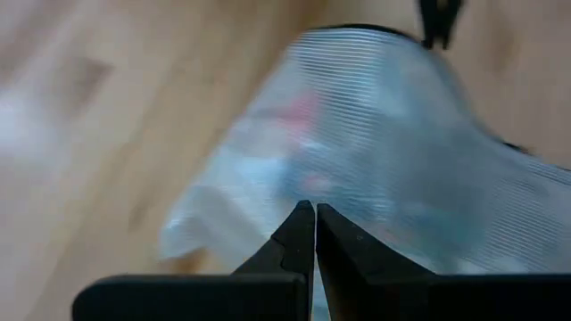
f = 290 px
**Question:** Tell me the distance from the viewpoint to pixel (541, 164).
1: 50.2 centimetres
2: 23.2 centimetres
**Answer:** 2

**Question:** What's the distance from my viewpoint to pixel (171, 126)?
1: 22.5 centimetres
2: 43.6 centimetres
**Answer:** 1

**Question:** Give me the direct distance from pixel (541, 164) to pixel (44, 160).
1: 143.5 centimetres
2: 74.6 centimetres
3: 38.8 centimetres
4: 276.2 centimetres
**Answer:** 3

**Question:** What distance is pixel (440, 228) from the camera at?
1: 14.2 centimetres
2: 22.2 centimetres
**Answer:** 2

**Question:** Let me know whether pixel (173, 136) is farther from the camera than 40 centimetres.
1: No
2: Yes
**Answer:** 1

